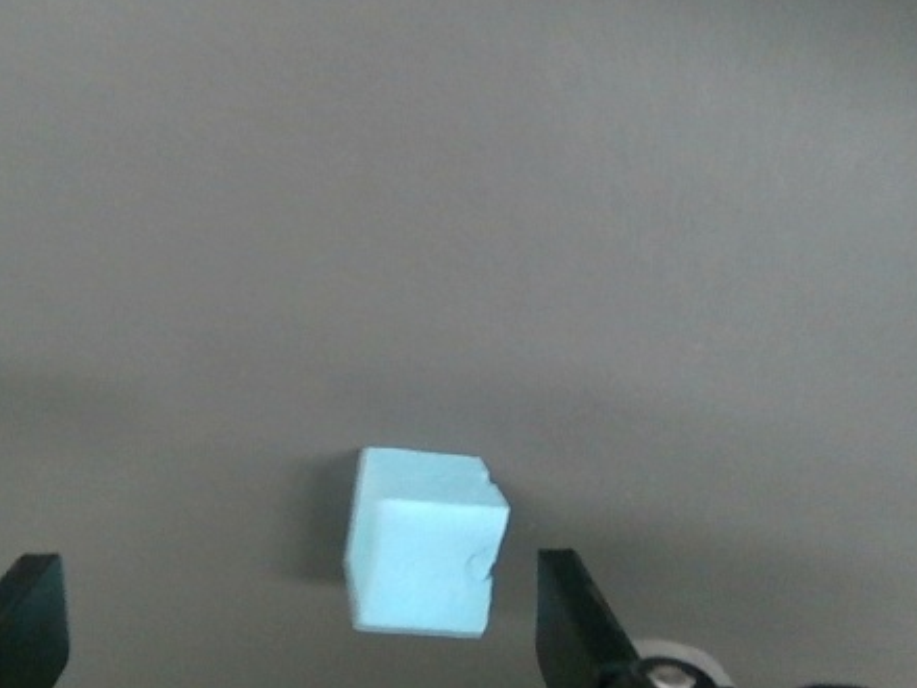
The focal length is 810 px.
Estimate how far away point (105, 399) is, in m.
0.39
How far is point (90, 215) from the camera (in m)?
0.37
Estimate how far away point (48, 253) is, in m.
0.37
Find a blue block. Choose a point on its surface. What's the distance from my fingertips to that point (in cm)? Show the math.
Where the fingertips would meet: pixel (303, 604), depth ≈ 16.4 cm
Blue block: pixel (426, 543), depth ≈ 34.2 cm
Ahead = object depth - fingertip depth = 34.2 - 16.4 = 17.8 cm
Right of the fingertips ≈ 4.1 cm
Down from the fingertips ≈ 4.1 cm
Straight-line distance = √(ahead² + right² + down²) = √(17.8² + 4.1² + 4.1²) = 18.7 cm
